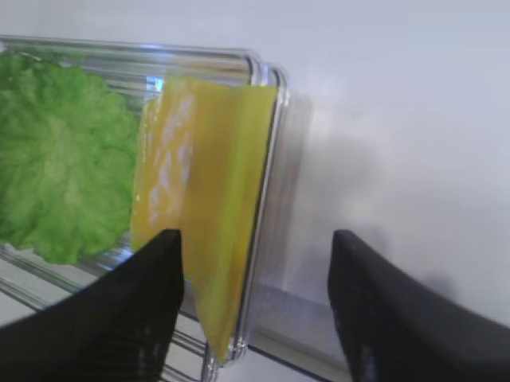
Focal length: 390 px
- Check whether the end effector's approach axis comes within 40 millimetres of the leaning cheese at pixel 204,223.
a: Yes
b: No
- a
- Project the fingertip-to-leaning cheese at pixel 204,223 vector onto the approach axis: how long is it?
a: 69 millimetres
b: 47 millimetres
- b
